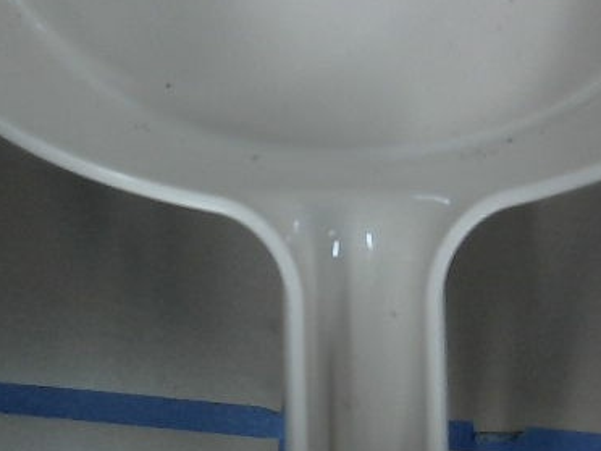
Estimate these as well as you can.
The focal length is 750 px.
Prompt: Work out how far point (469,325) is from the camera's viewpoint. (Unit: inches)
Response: 8.6

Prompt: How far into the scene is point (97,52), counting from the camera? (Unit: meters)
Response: 0.190

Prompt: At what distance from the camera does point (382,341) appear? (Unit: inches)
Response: 5.3

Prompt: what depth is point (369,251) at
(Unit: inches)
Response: 5.6

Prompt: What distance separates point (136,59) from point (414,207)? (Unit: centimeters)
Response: 8.7

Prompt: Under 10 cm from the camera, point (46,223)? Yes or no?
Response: no

